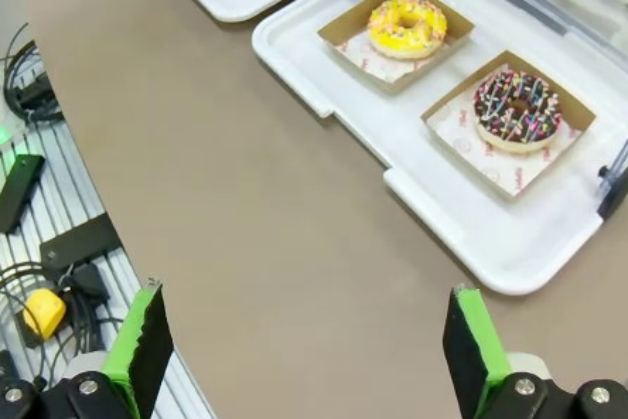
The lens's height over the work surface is 45.1 cm.
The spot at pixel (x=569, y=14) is 19.1 cm above the work surface.
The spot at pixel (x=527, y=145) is 3.3 cm above the work surface.
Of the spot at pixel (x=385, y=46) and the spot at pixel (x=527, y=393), the spot at pixel (x=385, y=46) is lower.
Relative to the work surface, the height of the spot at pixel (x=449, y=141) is 2.2 cm.
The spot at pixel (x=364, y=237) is 0.0 cm above the work surface.
